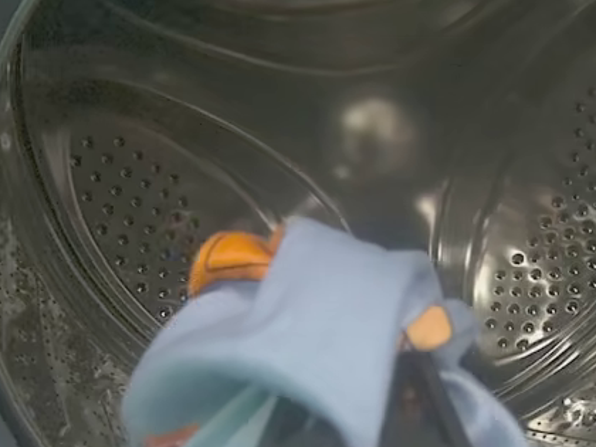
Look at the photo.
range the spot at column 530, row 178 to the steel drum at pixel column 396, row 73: 13.4 cm
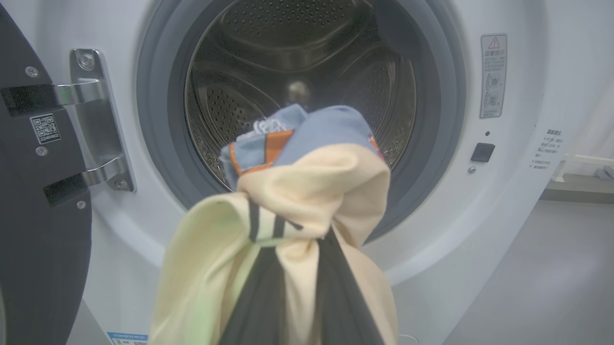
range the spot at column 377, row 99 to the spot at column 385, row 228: 40.1 cm
